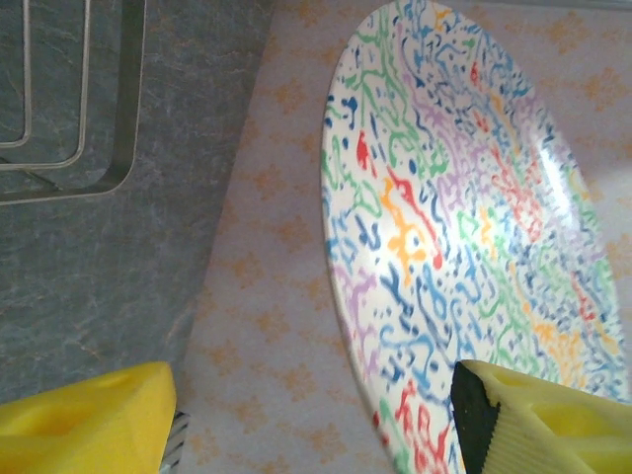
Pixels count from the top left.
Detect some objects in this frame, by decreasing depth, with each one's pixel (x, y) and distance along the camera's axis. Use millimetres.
1. metal wire rack: [28, 172]; 273 mm
2. colorful speckled plate: [460, 220]; 168 mm

